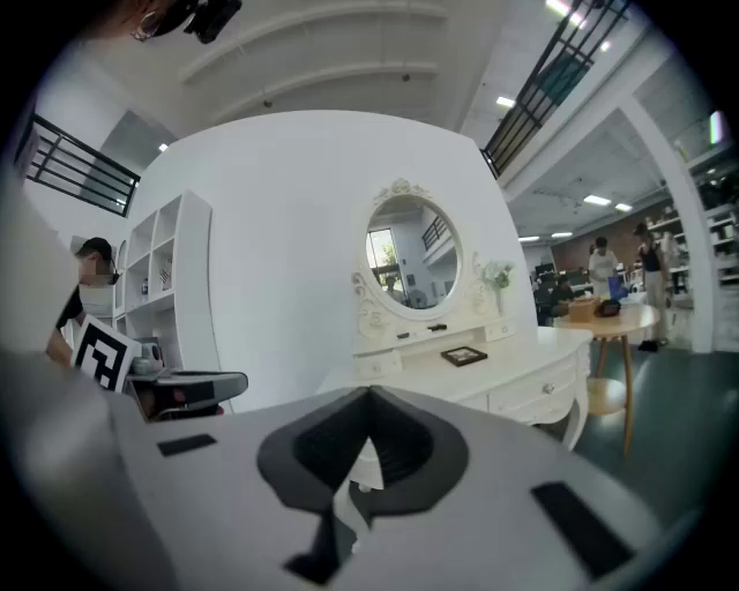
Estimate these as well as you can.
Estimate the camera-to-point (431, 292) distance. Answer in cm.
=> 81.3
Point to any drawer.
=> (379, 366)
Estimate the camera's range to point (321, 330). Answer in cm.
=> 80.6
